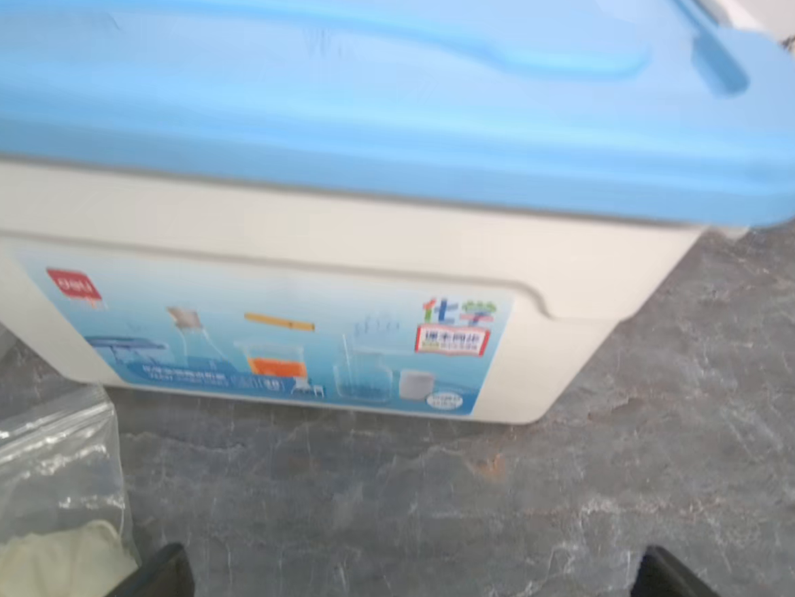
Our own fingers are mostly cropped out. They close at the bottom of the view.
Aim at the blue-lidded white box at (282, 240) image vertical direction	Up
viewer distance to the blue-lidded white box	5.5 in
distance camera to the pale blue label	7.5 in
